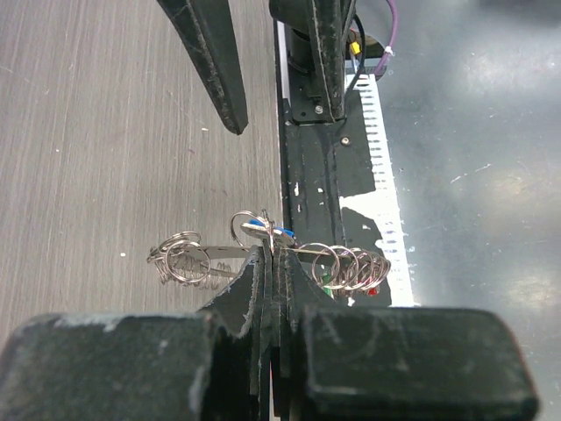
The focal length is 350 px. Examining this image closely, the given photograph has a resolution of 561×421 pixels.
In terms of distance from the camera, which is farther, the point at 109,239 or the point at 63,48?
the point at 63,48

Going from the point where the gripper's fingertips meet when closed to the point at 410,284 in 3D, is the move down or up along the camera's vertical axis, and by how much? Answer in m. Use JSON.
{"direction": "down", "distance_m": 0.063}

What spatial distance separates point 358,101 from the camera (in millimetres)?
453

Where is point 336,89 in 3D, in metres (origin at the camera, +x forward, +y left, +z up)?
(0.118, -0.019, 0.042)

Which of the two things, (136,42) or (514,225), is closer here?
(514,225)

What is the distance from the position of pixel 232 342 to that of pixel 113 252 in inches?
16.10

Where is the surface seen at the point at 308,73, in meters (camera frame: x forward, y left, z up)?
(0.461, -0.036, 0.187)

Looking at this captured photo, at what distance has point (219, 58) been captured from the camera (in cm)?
11.6

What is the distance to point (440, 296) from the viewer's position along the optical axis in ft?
1.245

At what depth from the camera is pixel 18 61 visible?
488mm

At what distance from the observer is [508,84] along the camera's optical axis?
458 mm

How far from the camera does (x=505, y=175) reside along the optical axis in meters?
0.420

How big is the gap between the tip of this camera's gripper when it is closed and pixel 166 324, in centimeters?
11.7

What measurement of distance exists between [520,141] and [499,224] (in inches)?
4.65

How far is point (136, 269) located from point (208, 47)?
0.341 metres

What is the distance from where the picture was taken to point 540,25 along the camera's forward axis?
1.591 feet

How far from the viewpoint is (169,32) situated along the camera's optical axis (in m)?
0.500

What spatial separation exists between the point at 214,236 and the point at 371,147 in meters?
0.224

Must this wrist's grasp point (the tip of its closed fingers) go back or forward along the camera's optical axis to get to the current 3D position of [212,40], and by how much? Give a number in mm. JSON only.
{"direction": "back", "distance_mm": 38}

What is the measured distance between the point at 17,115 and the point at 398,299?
1.787 feet

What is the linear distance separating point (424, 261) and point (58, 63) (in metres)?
0.561

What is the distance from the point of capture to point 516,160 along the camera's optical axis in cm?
42.6

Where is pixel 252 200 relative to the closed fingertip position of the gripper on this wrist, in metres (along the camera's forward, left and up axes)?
(0.270, 0.032, 0.033)

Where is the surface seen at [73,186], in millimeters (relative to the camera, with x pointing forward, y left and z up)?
(429, 262, 33)

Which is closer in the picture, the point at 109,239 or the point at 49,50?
the point at 109,239
